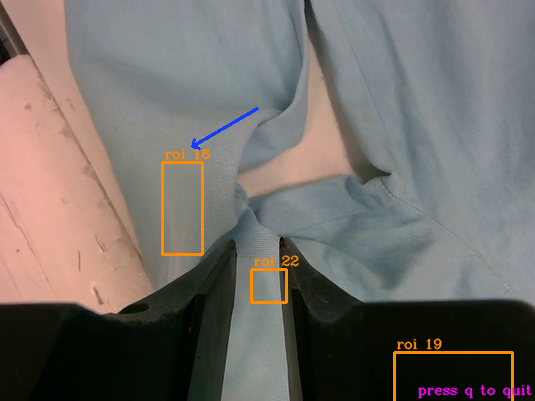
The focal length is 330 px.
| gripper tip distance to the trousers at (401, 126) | 15.9 centimetres |
